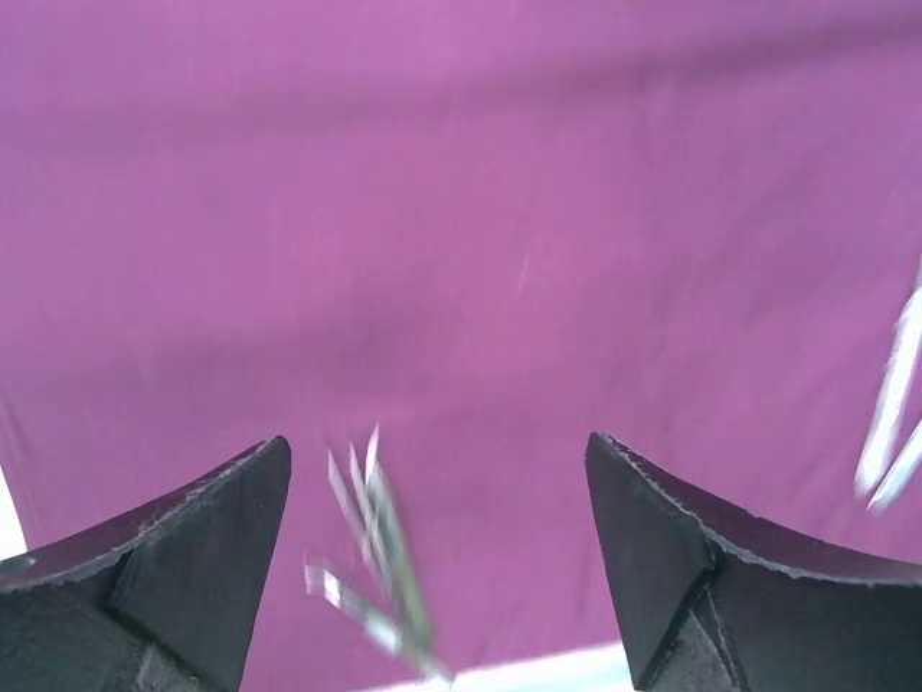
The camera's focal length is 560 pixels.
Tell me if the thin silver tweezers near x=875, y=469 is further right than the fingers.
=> Yep
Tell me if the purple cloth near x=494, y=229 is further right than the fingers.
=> Yep
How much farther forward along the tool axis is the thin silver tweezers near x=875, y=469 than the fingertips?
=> 6.8 centimetres
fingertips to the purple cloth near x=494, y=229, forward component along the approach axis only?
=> 13.1 centimetres
